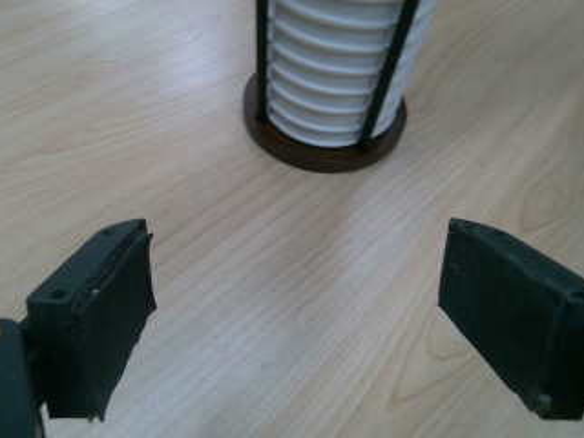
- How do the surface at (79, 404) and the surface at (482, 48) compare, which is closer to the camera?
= surface at (79, 404)
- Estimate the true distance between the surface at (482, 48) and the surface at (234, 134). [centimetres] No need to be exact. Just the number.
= 22
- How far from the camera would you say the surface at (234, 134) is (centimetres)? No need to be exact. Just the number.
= 25
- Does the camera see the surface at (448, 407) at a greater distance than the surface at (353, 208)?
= Nope.
